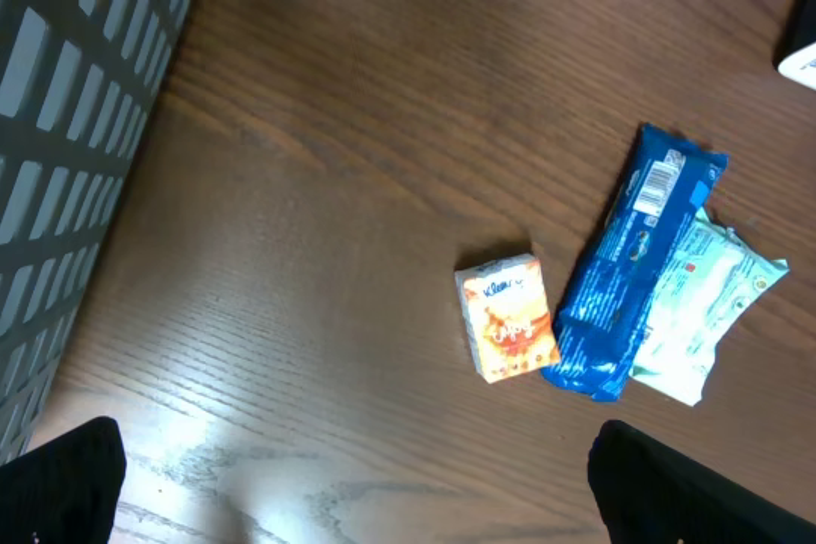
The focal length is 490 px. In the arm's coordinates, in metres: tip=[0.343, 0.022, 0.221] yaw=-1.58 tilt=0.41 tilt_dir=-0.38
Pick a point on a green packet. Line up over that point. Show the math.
Green packet: at (715, 277)
Spot straight below the gripper: (296, 298)
Offset right in the picture: about 0.276 m
Offset up in the picture: about 0.018 m
Picture right, in the arm's axes = (cos(yaw), sin(yaw)) = (cos(-1.58), sin(-1.58)) = (-0.009, -1.000)
Picture up, in the arm's axes = (-sin(yaw), cos(yaw)) = (1.000, -0.009)
Move = offset right * picture right + offset up * picture up = 0.276 * (-0.009, -1.000) + 0.018 * (1.000, -0.009) = (0.016, -0.276) m
New position = tip + move = (0.343, 0.022) + (0.016, -0.276) = (0.359, -0.254) m
Length of the move = sqrt(0.016^2 + (-0.276)^2) = 0.276 m
Lined up before the move (within 0.02 m)? 0.276 >= 0.02, so no
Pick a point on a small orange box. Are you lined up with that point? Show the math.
Small orange box: at (499, 286)
Spot straight below the gripper: (296, 298)
Offset right in the picture: about 0.126 m
Offset up in the picture: about 0.011 m
Picture right, in the arm's axes = (cos(yaw), sin(yaw)) = (cos(-1.58), sin(-1.58)) = (-0.009, -1.000)
Picture up, in the arm's axes = (-sin(yaw), cos(yaw)) = (1.000, -0.009)
Move = offset right * picture right + offset up * picture up = 0.126 * (-0.009, -1.000) + 0.011 * (1.000, -0.009) = (0.010, -0.126) m
New position = tip + move = (0.343, 0.022) + (0.010, -0.126) = (0.353, -0.104) m
Length of the move = sqrt(0.010^2 + (-0.126)^2) = 0.126 m
Lined up (within 0.02 m)? 0.126 >= 0.02, so no
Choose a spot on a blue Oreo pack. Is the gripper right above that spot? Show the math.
Blue Oreo pack: at (674, 173)
Spot straight below the gripper: (296, 298)
Offset right in the picture: about 0.243 m
Offset up in the picture: about 0.086 m
Picture right, in the arm's axes = (cos(yaw), sin(yaw)) = (cos(-1.58), sin(-1.58)) = (-0.009, -1.000)
Picture up, in the arm's axes = (-sin(yaw), cos(yaw)) = (1.000, -0.009)
Move = offset right * picture right + offset up * picture up = 0.243 * (-0.009, -1.000) + 0.086 * (1.000, -0.009) = (0.084, -0.244) m
New position = tip + move = (0.343, 0.022) + (0.084, -0.244) = (0.427, -0.222) m
Length of the move = sqrt(0.084^2 + (-0.244)^2) = 0.258 m
Lined up (within 0.02 m)? 0.258 >= 0.02, so no
